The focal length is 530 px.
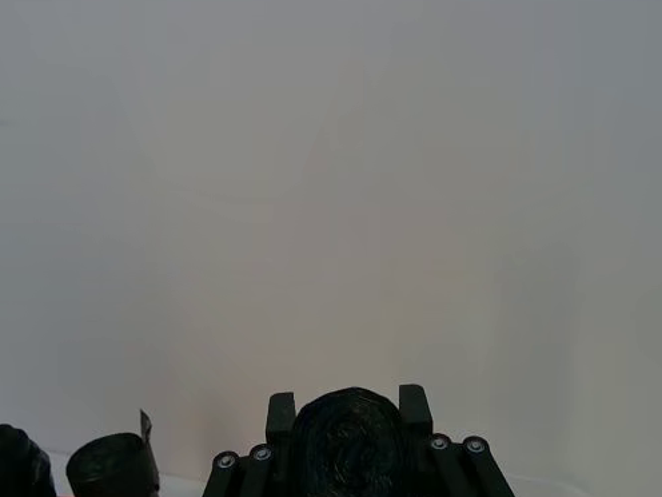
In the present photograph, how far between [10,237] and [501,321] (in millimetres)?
405

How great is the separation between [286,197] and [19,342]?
0.336m

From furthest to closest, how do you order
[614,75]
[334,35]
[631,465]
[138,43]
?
1. [631,465]
2. [138,43]
3. [334,35]
4. [614,75]

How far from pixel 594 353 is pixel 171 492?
39.1cm

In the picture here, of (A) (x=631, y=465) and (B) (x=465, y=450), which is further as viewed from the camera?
(A) (x=631, y=465)

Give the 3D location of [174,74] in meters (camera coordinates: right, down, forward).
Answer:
(-0.101, -0.113, 0.337)

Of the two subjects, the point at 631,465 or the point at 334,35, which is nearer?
the point at 334,35

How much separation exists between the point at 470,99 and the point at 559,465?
27.4cm

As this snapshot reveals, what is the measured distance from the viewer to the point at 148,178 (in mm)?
380

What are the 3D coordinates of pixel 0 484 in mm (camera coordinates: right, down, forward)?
(-216, 154, 345)

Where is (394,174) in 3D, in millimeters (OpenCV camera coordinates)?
(39, -46, 323)

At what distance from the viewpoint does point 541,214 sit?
30.7 cm

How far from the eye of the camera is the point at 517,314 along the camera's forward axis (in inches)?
13.44

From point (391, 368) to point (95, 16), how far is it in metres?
0.314

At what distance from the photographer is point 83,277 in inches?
17.45

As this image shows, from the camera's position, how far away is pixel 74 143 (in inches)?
15.22

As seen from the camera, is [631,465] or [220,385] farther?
[220,385]

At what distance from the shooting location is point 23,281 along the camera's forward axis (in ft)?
1.535

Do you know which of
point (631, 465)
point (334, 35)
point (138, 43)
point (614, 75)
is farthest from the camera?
point (631, 465)

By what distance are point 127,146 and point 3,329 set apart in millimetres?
263

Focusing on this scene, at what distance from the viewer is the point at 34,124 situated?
1.278ft

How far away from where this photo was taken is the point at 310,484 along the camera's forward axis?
0.139 metres

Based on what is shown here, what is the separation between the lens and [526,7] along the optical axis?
260 mm
